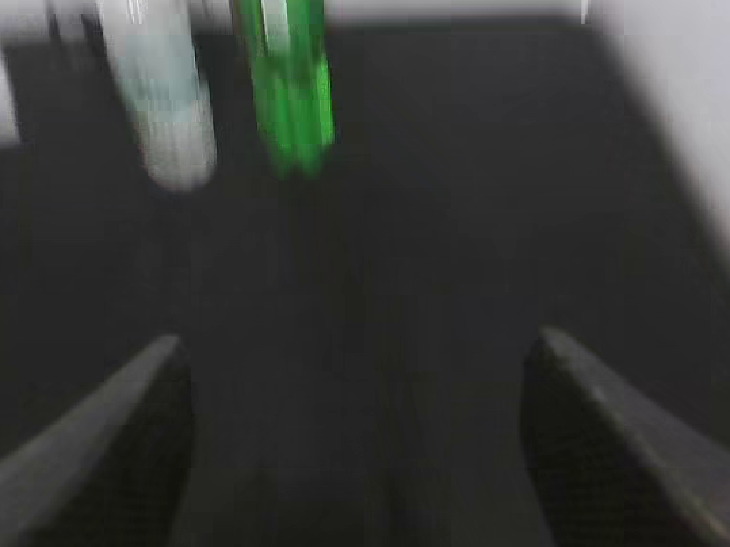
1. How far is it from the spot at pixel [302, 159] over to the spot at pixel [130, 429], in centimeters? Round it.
They're about 46 centimeters apart.
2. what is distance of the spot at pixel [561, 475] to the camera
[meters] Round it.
Depth: 0.10 meters.
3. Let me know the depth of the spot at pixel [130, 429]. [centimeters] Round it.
I'd estimate 9 centimeters.
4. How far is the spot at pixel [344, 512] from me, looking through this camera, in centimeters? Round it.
Maybe 35 centimeters.
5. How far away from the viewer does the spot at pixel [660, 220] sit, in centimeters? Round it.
Roughly 47 centimeters from the viewpoint.
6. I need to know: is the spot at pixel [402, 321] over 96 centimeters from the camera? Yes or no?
no
